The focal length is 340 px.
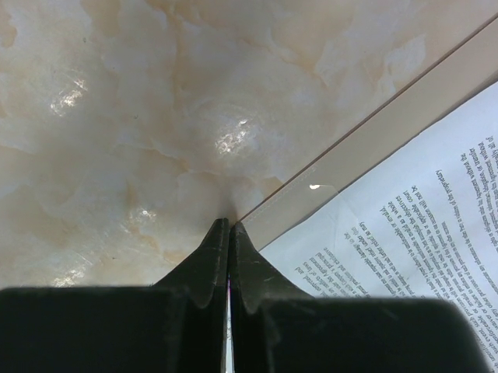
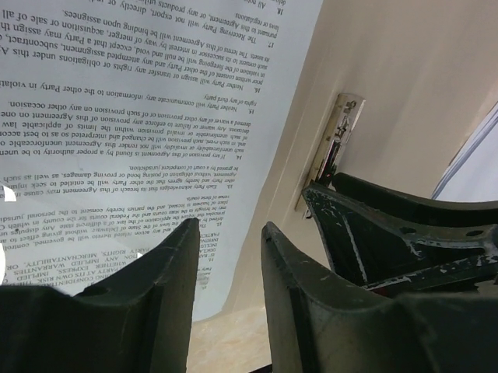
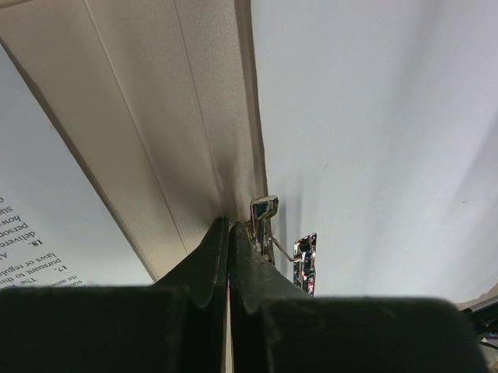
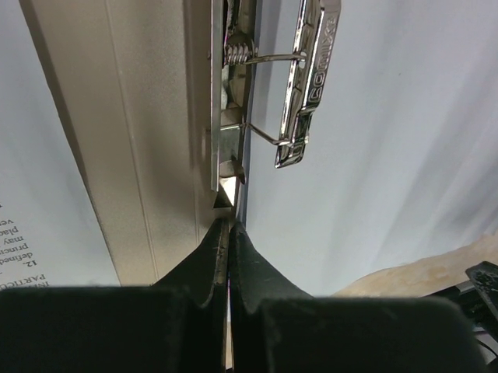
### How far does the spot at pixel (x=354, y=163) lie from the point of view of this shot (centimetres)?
Somewhere near 16.0 centimetres.

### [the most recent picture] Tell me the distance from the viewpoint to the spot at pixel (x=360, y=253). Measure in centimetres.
Somewhere near 22.3 centimetres.

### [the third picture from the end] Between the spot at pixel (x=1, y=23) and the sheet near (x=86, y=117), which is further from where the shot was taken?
the sheet near (x=86, y=117)

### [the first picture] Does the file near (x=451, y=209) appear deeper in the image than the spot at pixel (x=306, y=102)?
yes

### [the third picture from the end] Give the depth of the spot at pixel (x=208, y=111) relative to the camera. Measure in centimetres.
Approximately 19.1 centimetres.

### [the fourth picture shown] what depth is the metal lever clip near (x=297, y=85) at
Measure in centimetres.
Roughly 10.3 centimetres.

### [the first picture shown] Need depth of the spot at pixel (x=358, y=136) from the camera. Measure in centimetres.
It's about 14.6 centimetres away.

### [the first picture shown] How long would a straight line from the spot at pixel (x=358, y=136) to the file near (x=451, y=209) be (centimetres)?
Somewhere around 8.1 centimetres.

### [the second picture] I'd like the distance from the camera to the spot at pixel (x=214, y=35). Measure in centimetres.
The depth is 17.2 centimetres.

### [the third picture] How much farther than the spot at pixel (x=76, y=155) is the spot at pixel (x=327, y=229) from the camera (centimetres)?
Just about 8.1 centimetres.

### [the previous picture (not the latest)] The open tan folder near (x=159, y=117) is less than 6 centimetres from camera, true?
no

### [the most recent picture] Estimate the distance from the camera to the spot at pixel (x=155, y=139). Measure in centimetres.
Around 11.1 centimetres.

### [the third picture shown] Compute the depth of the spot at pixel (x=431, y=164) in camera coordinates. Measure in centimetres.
Roughly 18.5 centimetres from the viewpoint.

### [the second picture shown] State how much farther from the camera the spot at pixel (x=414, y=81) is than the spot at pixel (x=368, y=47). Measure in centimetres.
By about 5.2 centimetres.

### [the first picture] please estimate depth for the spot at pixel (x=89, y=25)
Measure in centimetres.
The spot at pixel (x=89, y=25) sits about 9.8 centimetres away.

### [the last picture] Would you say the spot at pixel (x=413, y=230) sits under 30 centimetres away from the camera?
yes

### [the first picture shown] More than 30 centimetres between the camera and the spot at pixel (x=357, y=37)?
no

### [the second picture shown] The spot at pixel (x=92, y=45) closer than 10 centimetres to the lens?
no

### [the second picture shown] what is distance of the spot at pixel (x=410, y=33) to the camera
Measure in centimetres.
25.9 centimetres, roughly.

